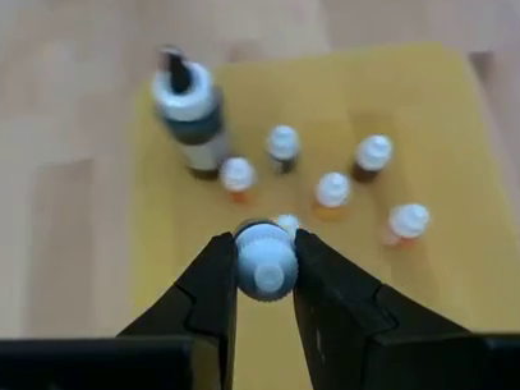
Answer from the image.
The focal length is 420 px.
Q1. To pick up the white cap at x=335, y=186, how wide is it across?
a) 0.9 cm
b) 0.4 cm
c) 1.9 cm
A1. c)

Q2. How far into the scene is the white cap at x=335, y=186, counting from the camera?
a) 23.1 cm
b) 33.7 cm
A2. a)

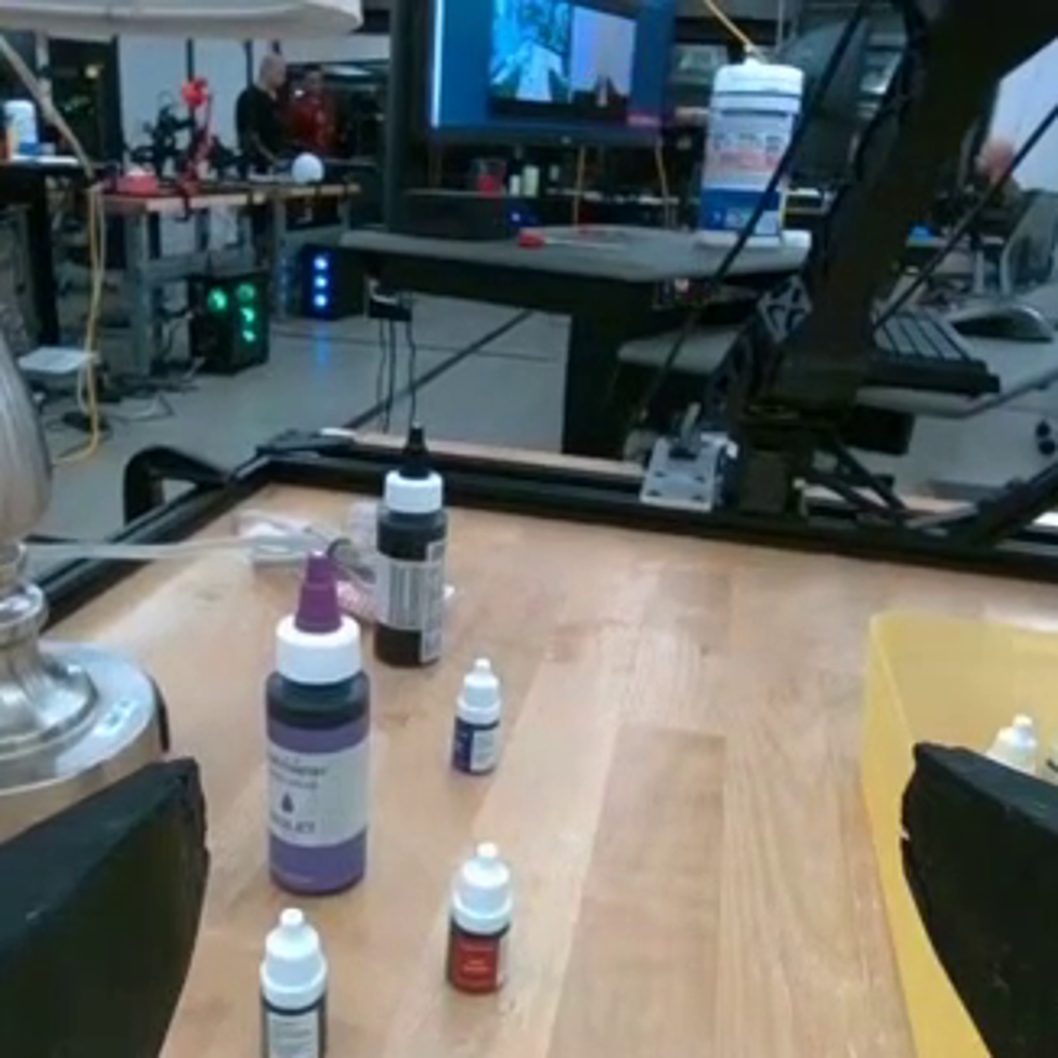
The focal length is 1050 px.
Q3. To pick up the purple bottle at x=316, y=683, how wide is it across?
a) 3.2 cm
b) 6.8 cm
c) 1.6 cm
d) 14.1 cm
A3. a)

Q4. How far into the scene is the purple bottle at x=316, y=683, counting from the camera?
a) 150.4 cm
b) 33.1 cm
c) 70.5 cm
A4. b)

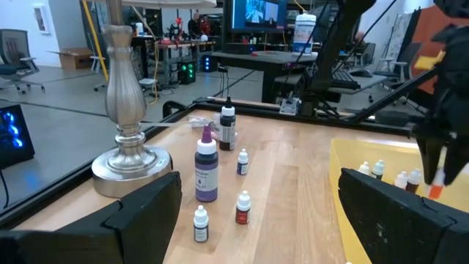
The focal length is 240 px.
Q5. How far into the scene is the pale whitish cap at x=414, y=180, counting from the camera?
a) 18.8 cm
b) 38.5 cm
A5. b)

